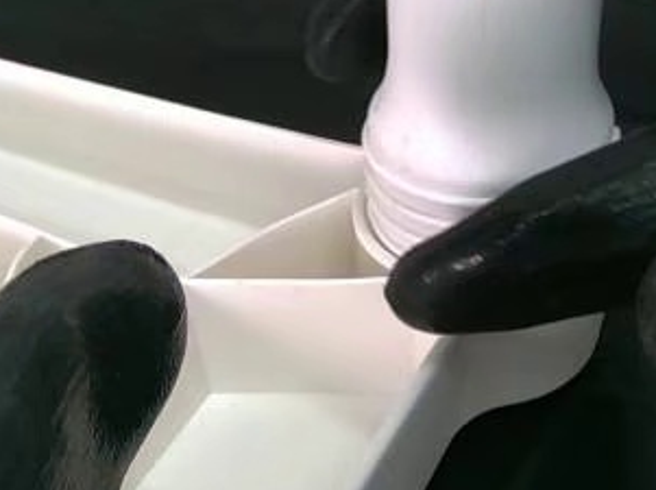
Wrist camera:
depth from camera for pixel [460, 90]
Maybe 13.9 cm.
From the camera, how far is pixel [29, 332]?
About 7.3 cm from the camera.
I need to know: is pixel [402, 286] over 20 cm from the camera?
No
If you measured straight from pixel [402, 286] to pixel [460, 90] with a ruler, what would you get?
Roughly 3.3 cm.
